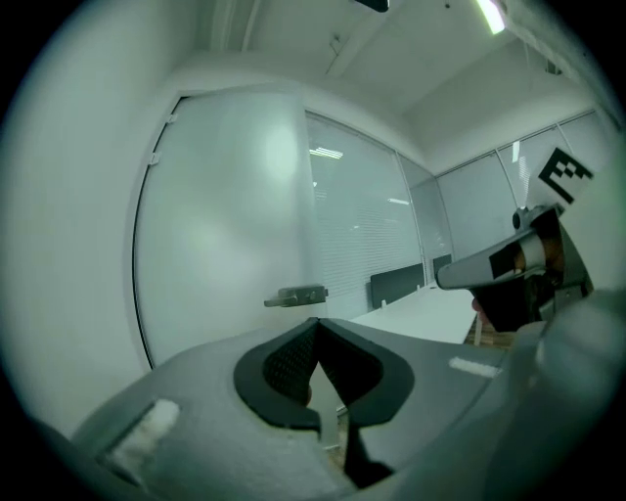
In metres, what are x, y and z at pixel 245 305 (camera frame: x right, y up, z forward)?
(-0.313, -0.263, 0.618)

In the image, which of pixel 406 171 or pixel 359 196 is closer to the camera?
pixel 359 196

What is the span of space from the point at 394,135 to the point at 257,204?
2.11 m

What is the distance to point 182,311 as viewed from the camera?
487 millimetres

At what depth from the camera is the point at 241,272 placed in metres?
0.64

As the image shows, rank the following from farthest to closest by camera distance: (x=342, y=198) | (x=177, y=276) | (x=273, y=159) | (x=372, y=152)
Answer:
(x=372, y=152)
(x=342, y=198)
(x=273, y=159)
(x=177, y=276)

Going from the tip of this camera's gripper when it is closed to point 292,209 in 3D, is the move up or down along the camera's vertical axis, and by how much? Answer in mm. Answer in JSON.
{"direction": "up", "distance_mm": 269}

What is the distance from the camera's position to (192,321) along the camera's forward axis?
498 mm

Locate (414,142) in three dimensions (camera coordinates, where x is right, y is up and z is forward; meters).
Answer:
(1.701, 1.815, 1.904)

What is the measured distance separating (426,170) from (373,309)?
2.31 meters

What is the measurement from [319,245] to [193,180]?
75.0 centimetres

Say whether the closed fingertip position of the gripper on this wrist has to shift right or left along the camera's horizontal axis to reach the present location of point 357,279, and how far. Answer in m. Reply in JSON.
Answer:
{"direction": "right", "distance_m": 0.267}

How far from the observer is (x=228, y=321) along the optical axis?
22.45 inches

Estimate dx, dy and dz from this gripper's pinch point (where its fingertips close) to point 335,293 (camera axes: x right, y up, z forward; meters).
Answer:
(0.117, -0.203, 0.715)

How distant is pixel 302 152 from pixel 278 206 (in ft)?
1.48

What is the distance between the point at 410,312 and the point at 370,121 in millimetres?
1979

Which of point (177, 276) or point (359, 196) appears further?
point (359, 196)

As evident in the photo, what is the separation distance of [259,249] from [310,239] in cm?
27.4

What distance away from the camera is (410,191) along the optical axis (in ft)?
4.61

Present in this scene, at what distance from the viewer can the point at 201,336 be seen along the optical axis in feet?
1.65

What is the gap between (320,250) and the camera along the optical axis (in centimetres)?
81.8

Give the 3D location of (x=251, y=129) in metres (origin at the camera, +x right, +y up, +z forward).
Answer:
(-0.397, 0.760, 0.748)

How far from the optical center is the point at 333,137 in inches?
40.58

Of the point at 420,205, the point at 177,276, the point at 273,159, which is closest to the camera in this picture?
the point at 177,276

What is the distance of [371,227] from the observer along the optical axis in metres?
1.03

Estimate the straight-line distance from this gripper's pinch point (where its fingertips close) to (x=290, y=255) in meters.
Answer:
0.66

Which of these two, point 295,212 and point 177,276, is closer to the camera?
point 177,276
